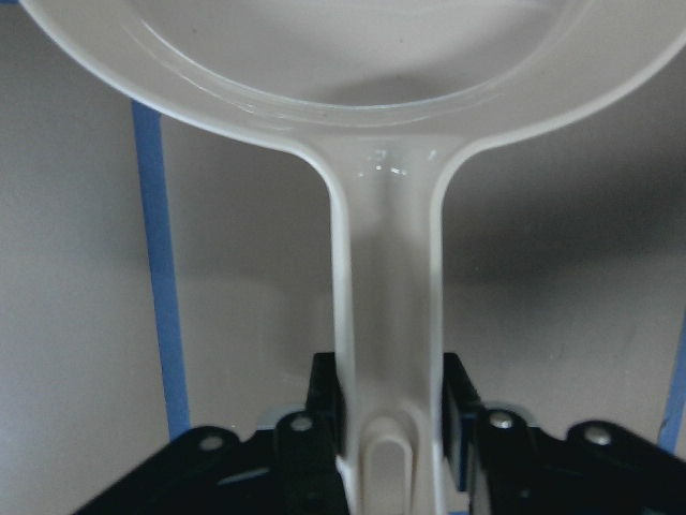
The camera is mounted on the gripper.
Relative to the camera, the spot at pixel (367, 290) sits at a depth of 147 mm.
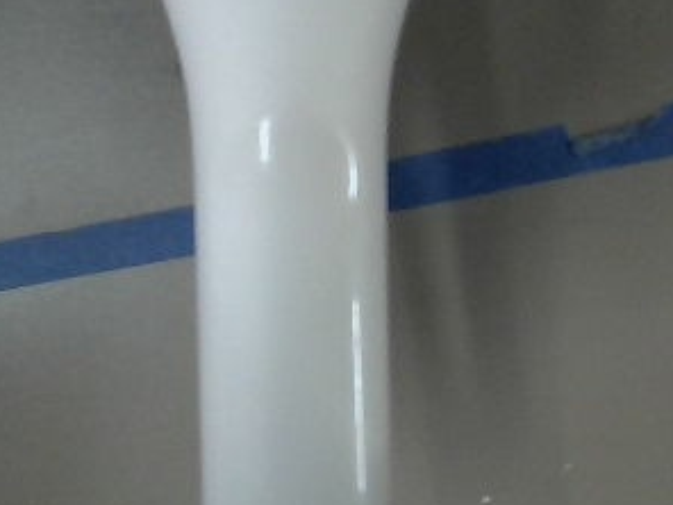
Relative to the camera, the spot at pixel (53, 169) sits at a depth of 184 mm.
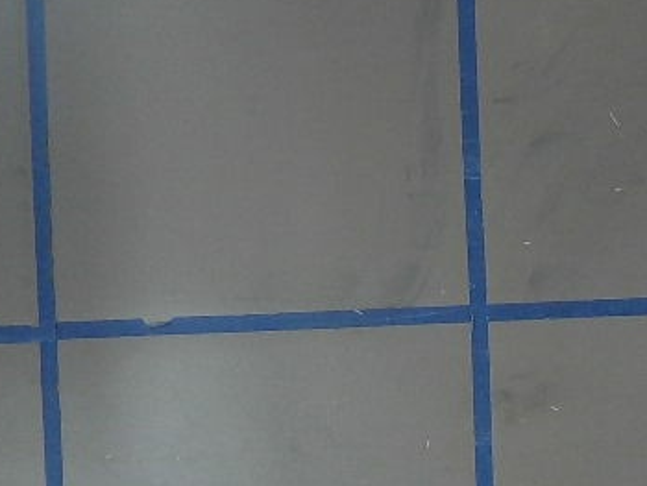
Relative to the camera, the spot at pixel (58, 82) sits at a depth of 510 mm.
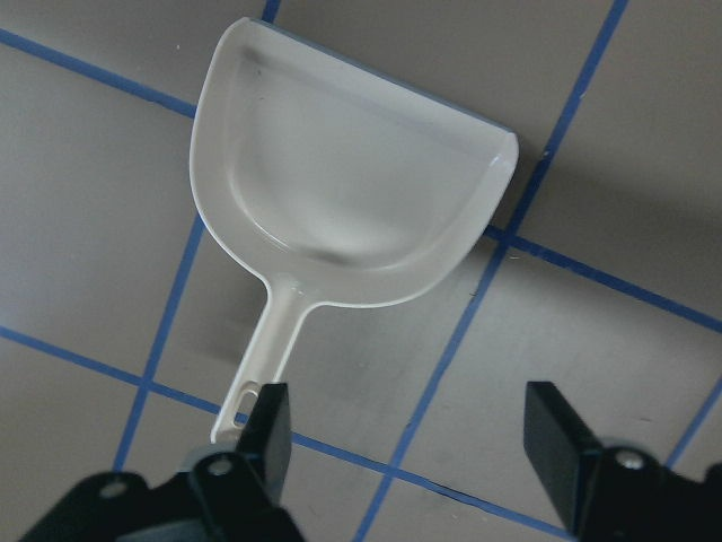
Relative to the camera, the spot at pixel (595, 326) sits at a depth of 472 mm.
